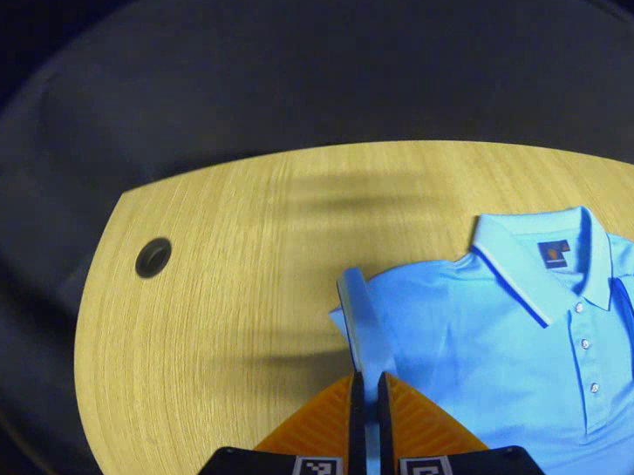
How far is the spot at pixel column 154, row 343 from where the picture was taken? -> approximately 0.223 m
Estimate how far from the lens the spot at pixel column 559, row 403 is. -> approximately 0.114 m
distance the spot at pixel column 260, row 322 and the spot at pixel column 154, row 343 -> approximately 0.121 m
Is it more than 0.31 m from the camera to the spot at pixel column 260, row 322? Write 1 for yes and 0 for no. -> 0
